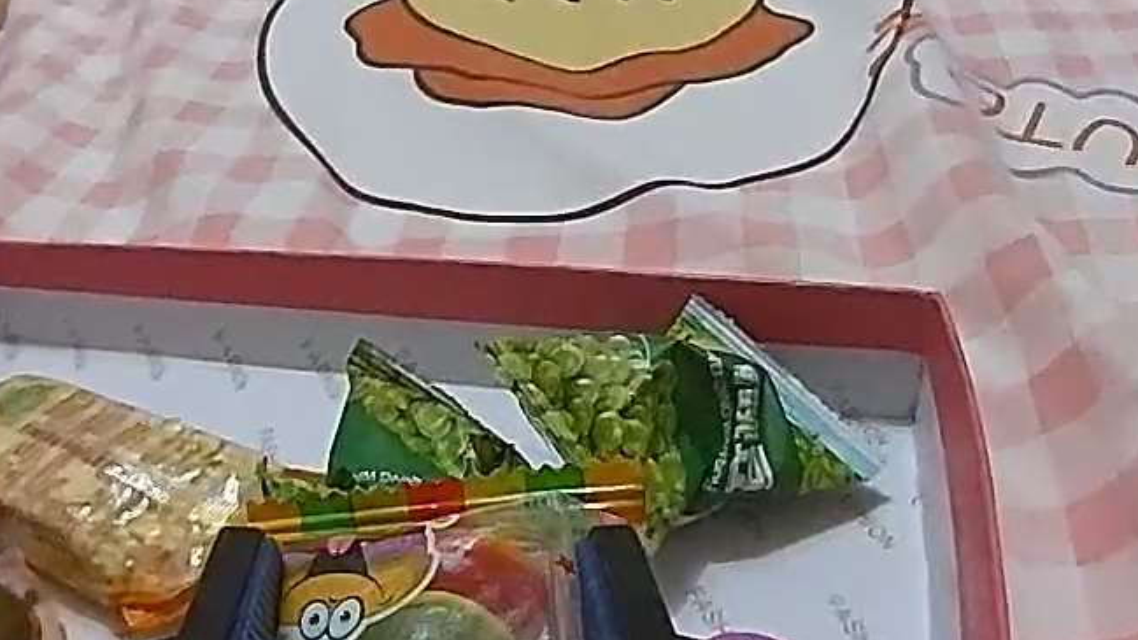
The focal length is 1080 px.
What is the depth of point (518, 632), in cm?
11.0
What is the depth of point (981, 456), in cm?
17.2
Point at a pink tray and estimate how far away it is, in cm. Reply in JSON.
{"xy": [232, 341], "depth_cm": 28.8}
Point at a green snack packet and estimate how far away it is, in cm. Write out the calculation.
Location: (689, 404)
Endpoints: (662, 335), (706, 510)
Size in pixels = sqrt((706 - 662)^2 + (510 - 335)^2) = 180 px
Real size ≈ 3.5 cm
Depth = focal length * real size / size in pixels = 1080 * 3.5 / 180 = 21.0 cm
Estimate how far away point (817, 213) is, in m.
0.30
